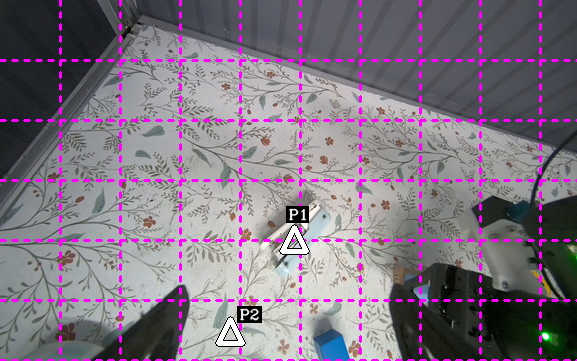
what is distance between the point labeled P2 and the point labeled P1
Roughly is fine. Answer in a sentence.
The real-world distance between the point labeled P2 and the point labeled P1 is approximately 13 cm.
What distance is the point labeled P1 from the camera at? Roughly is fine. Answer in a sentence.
Relative to the camera, the point labeled P1 sits at a depth of 27 cm.
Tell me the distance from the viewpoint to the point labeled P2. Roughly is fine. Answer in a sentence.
The point labeled P2 lies at roughly 24 cm from the camera.
